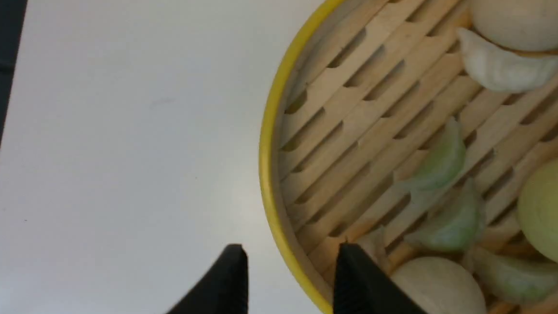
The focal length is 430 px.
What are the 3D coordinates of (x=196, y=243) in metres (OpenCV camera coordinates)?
(-0.054, 0.056, 0.281)

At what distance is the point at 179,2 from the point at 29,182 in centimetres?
15.6

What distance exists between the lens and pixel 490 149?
9.54 inches

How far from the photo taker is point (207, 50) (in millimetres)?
273

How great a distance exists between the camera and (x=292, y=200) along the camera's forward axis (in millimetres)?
257

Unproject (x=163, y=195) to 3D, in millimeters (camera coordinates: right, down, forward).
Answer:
(-75, 25, 282)

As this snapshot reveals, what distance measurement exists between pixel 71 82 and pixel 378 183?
0.206m

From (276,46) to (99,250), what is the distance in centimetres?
17.7

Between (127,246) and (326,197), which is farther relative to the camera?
(127,246)

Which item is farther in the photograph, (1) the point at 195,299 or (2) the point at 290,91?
(2) the point at 290,91

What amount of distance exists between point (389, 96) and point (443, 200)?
6.6 centimetres

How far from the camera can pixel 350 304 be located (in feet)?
0.311

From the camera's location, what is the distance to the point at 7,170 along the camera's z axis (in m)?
0.298

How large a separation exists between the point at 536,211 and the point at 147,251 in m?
0.228

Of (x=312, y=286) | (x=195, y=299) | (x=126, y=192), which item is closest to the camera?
(x=195, y=299)

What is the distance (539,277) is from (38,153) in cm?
31.3

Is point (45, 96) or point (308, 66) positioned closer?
point (308, 66)

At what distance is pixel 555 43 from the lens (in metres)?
0.234

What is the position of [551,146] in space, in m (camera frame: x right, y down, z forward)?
(0.148, -0.005, 0.237)

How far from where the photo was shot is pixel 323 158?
0.255 m

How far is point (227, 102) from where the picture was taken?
27.2 cm

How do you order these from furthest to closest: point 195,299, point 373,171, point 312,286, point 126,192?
point 126,192, point 373,171, point 312,286, point 195,299

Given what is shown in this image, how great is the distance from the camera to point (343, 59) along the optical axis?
0.846 feet
